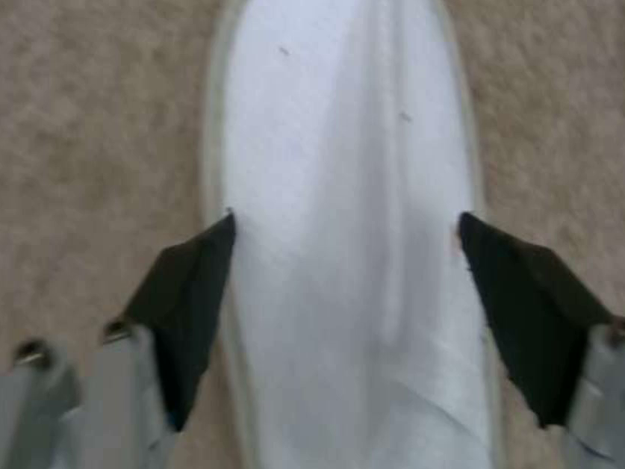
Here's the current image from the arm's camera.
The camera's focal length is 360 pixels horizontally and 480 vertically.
As the crow flies, the slipper at column 349, row 269 to the spot at column 624, row 224 is 133 mm.
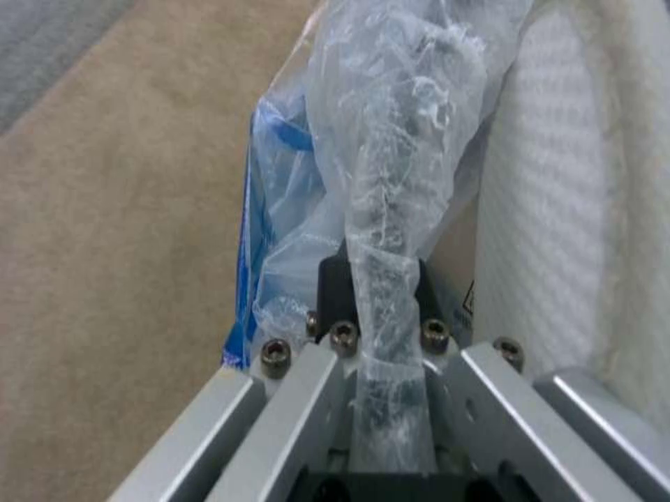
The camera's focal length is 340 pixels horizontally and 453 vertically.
As the crow flies, the spot at column 144, row 259 to the spot at column 525, row 139 is 401 mm.
